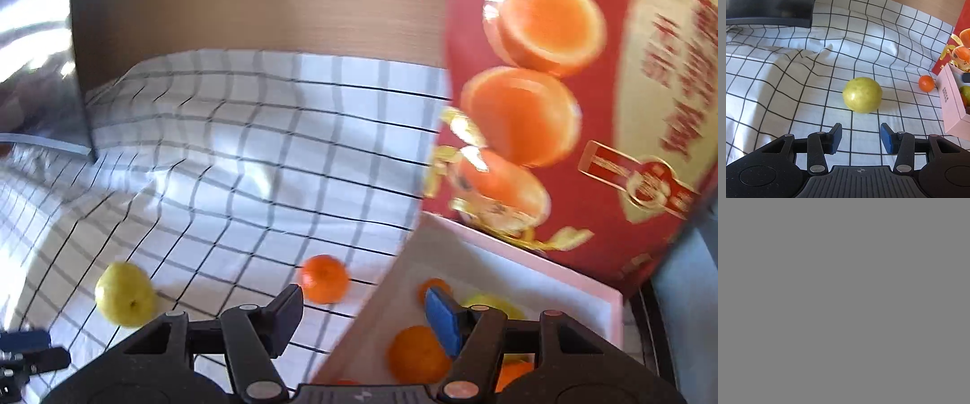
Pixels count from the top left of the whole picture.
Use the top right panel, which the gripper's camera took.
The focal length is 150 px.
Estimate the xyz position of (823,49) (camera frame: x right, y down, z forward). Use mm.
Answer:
(-58, -117, 329)

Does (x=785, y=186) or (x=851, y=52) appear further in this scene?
(x=851, y=52)

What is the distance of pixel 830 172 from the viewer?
2.41 inches

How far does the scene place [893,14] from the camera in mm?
351

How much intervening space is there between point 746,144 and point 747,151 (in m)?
0.011

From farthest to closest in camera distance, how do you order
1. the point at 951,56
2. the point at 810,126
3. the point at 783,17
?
the point at 951,56 → the point at 783,17 → the point at 810,126

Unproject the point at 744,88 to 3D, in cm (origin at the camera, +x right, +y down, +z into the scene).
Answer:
(-17.6, -1.5, 20.1)

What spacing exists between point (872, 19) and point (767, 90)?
0.990 ft

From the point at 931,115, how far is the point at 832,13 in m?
0.339

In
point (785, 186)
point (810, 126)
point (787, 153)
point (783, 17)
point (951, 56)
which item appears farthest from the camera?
point (951, 56)

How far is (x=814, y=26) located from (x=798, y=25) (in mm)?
96

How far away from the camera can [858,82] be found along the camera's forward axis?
9.07 inches

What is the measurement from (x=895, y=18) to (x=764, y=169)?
17.26 inches

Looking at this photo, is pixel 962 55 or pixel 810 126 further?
pixel 962 55

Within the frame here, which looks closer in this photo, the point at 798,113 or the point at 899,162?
the point at 899,162

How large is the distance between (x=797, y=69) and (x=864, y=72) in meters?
0.157

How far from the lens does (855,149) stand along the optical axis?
0.213 meters

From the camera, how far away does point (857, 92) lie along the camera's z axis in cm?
22.4

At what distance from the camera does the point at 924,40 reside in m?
0.394

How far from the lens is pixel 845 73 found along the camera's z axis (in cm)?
32.7

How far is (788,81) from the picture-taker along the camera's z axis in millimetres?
255

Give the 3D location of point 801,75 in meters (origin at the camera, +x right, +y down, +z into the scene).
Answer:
(-0.093, -0.046, 0.280)

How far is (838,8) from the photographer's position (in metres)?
0.318
